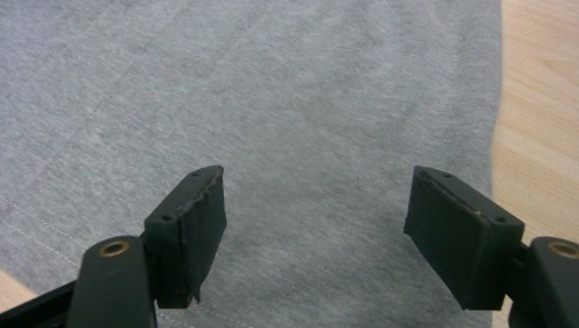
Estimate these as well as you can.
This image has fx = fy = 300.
How far off is the spot at (88, 168) from whoever took this picture (centimetres)? 12.9
the spot at (15, 193) further than 20 cm from cam no
What's the depth of the spot at (309, 144) in this frame (centimetres)? 13.2
